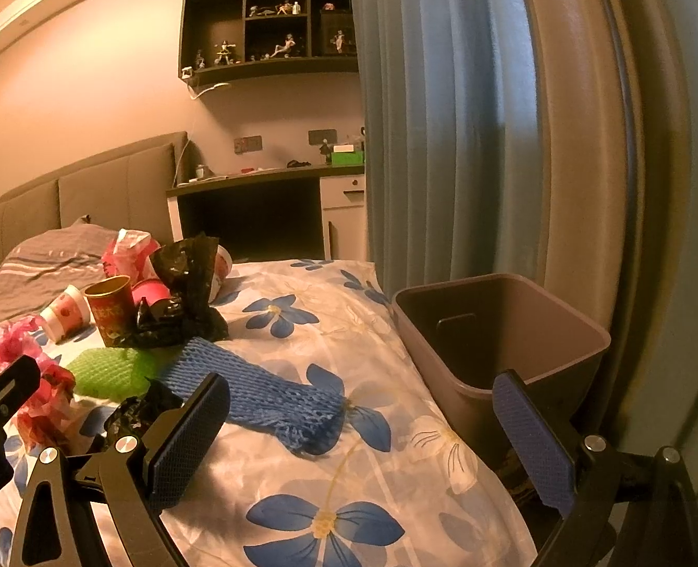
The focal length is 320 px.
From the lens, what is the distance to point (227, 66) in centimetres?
129.6

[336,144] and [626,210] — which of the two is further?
[336,144]

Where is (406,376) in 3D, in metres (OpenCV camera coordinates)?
(0.059, 0.095, 0.318)

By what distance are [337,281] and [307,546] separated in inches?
15.67

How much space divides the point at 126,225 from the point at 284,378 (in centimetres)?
167.8

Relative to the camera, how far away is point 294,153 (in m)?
1.826

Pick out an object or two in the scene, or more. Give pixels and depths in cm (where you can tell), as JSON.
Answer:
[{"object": "brown bin", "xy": [501, 342], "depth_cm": 49.4}, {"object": "blue net", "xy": [267, 400]}]

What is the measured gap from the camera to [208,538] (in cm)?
14.3

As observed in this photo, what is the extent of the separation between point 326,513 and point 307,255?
4.850 feet

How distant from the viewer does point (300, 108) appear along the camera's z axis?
1722mm

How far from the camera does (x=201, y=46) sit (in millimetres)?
1339

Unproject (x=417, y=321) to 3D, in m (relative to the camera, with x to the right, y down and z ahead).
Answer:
(0.099, 0.055, 0.458)

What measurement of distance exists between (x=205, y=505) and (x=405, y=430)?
0.565 ft

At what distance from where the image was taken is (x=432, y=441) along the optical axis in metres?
0.242

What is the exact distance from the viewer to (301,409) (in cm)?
24.7

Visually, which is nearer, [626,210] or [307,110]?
[626,210]

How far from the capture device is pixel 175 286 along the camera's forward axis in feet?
1.040

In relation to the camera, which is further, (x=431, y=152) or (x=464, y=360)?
(x=431, y=152)
